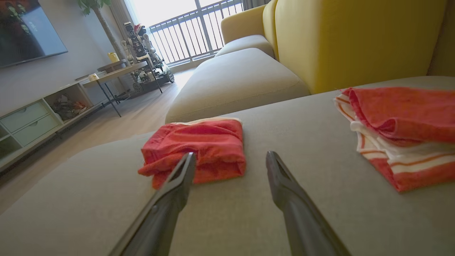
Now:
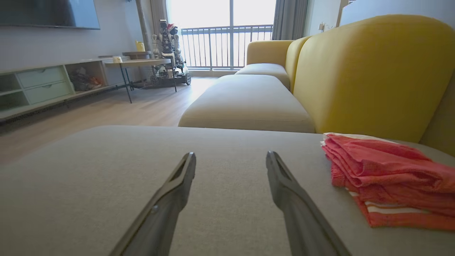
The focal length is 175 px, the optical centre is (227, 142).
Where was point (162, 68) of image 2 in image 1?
[142, 73]
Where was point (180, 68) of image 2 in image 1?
[160, 67]
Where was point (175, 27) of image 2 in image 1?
[143, 27]
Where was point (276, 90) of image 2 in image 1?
[258, 60]
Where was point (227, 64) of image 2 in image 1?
[206, 49]
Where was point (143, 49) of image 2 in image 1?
[117, 59]
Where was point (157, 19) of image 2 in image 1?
[122, 24]
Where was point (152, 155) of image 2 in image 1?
[131, 169]
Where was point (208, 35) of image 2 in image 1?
[178, 25]
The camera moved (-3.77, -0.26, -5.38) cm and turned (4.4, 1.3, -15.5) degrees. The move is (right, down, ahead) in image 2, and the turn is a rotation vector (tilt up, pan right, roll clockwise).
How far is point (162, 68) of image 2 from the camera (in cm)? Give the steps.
In image 1: (142, 73)
Lens distortion: small
Corrected for the turn = (142, 73) rotated by (-4.4, -1.3, 15.5) degrees = (159, 67)
Parallax in x = 159 - 162 = -3 px, too small to triangulate
Depth by eye ~ 313.2 cm
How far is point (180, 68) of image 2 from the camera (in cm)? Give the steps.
In image 1: (160, 67)
Lens distortion: small
Corrected for the turn = (160, 67) rotated by (-4.4, -1.3, 15.5) degrees = (178, 67)
Parallax in x = 178 - 180 = -2 px, too small to triangulate
Depth by eye ~ 309.6 cm
